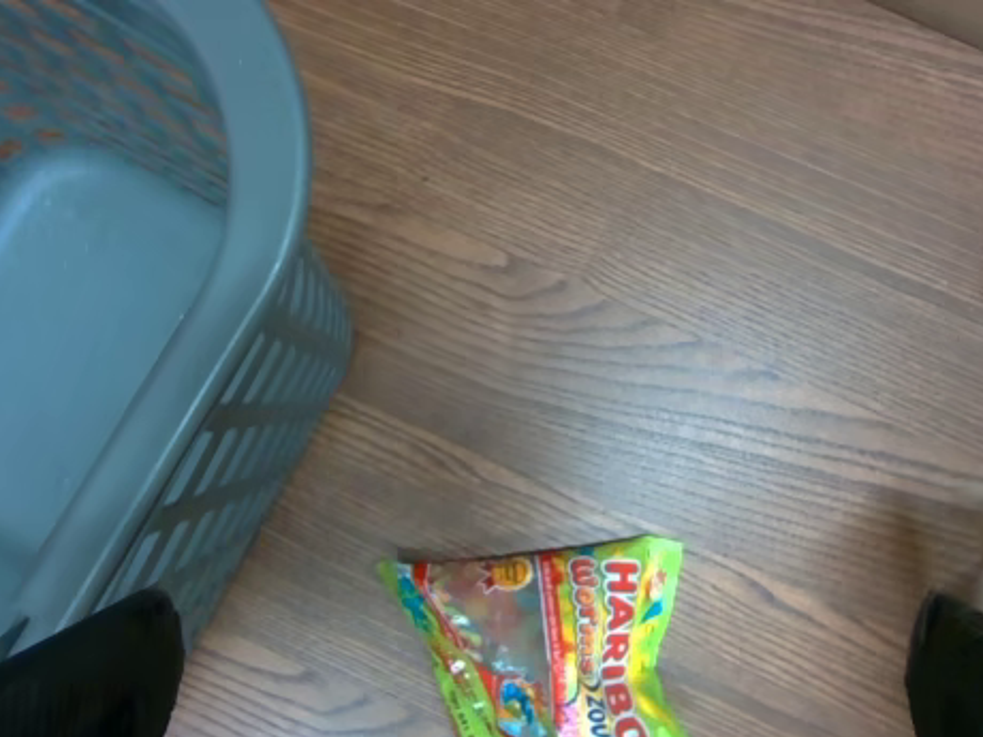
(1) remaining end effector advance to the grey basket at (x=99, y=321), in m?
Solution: The grey basket at (x=99, y=321) is 0.335 m ahead.
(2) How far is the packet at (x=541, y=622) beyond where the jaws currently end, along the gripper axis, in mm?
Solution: 220 mm.
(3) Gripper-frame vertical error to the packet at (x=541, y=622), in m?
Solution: The up/down move of the end effector in its own frame that lines it up with the packet at (x=541, y=622) is 0.216 m down.
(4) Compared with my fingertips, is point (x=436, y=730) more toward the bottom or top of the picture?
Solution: Point (x=436, y=730) is nearer the bottom of the picture than the fingertips.
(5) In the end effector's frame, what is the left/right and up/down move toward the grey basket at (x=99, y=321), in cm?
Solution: Aligning the claw with the grey basket at (x=99, y=321) in the tool frame takes 27.7 cm to the left and 8.0 cm down.
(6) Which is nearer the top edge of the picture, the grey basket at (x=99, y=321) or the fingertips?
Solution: The grey basket at (x=99, y=321) is closer to the top edge than the fingertips.
